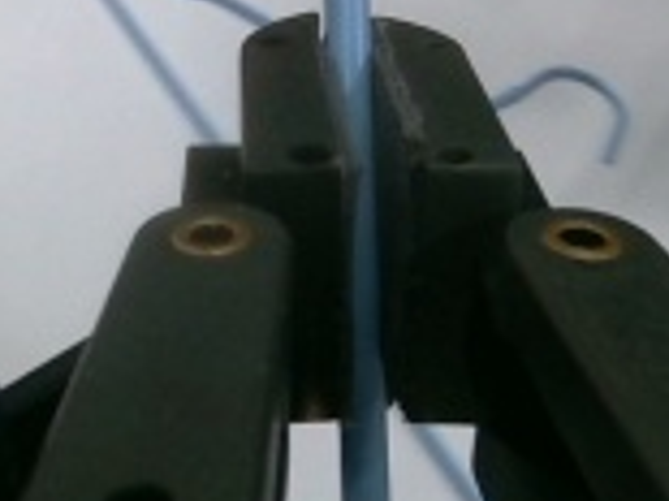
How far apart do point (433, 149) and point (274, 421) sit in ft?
0.117

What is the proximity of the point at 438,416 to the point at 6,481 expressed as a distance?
1.74 inches

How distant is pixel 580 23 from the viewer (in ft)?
1.623

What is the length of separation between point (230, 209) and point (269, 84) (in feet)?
0.080

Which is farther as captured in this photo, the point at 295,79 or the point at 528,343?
the point at 295,79

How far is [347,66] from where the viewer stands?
10.9 centimetres

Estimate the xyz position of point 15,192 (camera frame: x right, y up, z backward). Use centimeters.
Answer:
(-12.8, 2.3, -36.6)

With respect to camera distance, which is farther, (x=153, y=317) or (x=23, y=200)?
(x=23, y=200)

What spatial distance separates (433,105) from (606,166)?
362mm

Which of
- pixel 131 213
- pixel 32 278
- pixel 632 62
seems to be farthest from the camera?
pixel 632 62

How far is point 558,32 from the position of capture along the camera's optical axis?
48.7cm

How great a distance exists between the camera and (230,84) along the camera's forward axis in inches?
16.70

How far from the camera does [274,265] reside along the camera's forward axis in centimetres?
7.7

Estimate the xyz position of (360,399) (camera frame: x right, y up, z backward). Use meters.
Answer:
(0.003, -0.015, -0.098)

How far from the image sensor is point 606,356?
67 mm

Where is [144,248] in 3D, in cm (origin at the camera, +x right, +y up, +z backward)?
(-1.6, 0.0, -7.8)

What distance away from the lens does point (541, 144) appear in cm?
43.8

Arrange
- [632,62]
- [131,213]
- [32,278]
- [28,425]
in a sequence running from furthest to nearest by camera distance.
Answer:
[632,62]
[131,213]
[32,278]
[28,425]

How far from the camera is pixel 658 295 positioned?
0.243 ft

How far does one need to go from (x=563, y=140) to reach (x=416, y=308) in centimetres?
37.2

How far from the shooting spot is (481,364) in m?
0.089
